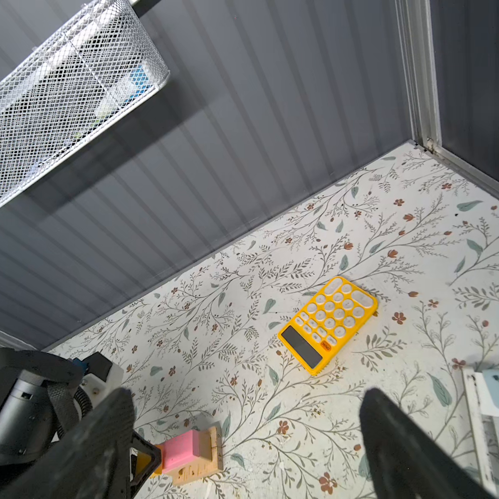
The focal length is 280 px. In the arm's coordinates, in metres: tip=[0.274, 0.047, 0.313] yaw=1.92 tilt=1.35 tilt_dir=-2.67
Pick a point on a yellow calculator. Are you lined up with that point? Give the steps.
Yellow calculator: pixel (337, 310)
Going straight down, the gripper lands: below the image
Offset right in the image ≈ 0.003 m
Offset up in the image ≈ 0.215 m
Image right, in the arm's axes = (cos(yaw), sin(yaw)) = (cos(1.92), sin(1.92)) = (-0.342, 0.940)
Image up, in the arm's axes = (-sin(yaw), cos(yaw)) = (-0.940, -0.342)
Move = offset right · image right + offset up · image up = 0.003 · (-0.342, 0.940) + 0.215 · (-0.940, -0.342) = (-0.203, -0.071) m
Target = tip + move = (0.274, 0.047) + (-0.203, -0.071) = (0.071, -0.024) m
Length of the move = √((-0.203)² + (-0.071)²) = 0.215 m
Lined up (within 0.02 m)? 0.215 ≥ 0.02, so no
